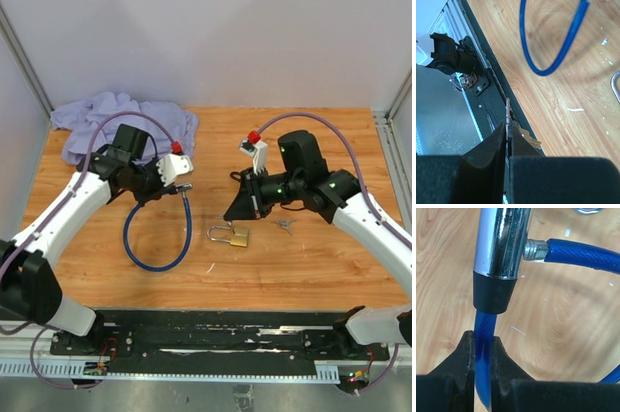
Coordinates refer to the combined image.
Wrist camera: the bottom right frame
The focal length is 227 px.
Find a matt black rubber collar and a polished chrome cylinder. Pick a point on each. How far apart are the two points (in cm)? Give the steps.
Matt black rubber collar: pixel (494, 292), depth: about 11.2 cm
Polished chrome cylinder: pixel (504, 232), depth: about 9.9 cm
Difference across the image: about 2.6 cm
Depth difference = 11.2 - 9.9 = 1.3 cm
Total distance = sqrt(difference across the image^2 + depth difference^2) = sqrt(2.6^2 + 1.3^2) = 2.9 cm
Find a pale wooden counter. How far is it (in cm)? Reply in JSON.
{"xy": [583, 339], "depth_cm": 28.6}
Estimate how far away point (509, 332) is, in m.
0.303
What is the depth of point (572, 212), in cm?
25.2
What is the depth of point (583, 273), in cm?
26.5
